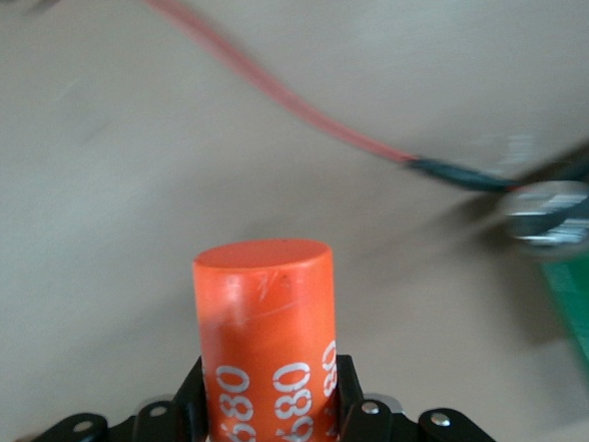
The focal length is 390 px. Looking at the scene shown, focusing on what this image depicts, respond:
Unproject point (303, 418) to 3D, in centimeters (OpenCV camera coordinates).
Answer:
(0.3, 5.9, 11.5)

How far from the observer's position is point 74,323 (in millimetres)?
287

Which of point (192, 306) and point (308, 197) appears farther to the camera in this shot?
point (192, 306)

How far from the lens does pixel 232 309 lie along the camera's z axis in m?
0.11

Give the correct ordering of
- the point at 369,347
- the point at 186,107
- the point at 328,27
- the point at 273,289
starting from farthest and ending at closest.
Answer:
the point at 369,347 > the point at 186,107 > the point at 328,27 > the point at 273,289

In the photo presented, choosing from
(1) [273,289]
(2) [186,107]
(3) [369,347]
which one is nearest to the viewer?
(1) [273,289]

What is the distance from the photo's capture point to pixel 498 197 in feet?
0.75

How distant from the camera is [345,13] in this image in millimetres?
208

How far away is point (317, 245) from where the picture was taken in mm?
138

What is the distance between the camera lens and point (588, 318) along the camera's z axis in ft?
0.58

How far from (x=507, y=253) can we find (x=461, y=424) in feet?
0.54

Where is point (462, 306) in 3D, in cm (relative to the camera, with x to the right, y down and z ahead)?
(11.0, 5.6, 25.1)

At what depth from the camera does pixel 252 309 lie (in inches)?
4.28

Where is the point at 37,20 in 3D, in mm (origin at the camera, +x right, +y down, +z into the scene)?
(-147, -115, 225)

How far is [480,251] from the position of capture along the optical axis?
239 millimetres

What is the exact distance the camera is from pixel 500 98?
21.2 cm

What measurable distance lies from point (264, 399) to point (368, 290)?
154 millimetres

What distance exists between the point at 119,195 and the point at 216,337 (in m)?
0.17

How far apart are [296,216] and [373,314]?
85 millimetres

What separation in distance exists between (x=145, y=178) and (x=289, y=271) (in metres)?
0.17

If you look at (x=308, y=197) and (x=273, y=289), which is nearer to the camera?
(x=273, y=289)

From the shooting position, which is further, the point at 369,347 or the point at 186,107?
the point at 369,347
